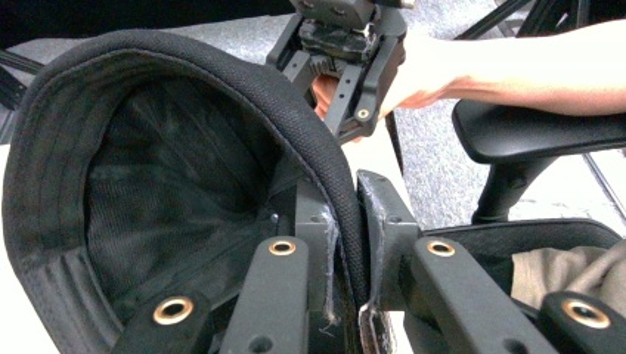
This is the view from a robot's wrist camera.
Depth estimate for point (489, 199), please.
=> 0.516 m.
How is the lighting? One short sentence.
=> The scene is brightly lit, with some pale areas washed out.
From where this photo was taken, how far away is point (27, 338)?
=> 0.288 m.
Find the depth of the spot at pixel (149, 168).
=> 0.189 m.
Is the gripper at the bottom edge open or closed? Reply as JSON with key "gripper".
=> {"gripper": "closed"}
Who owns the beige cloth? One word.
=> Unknown
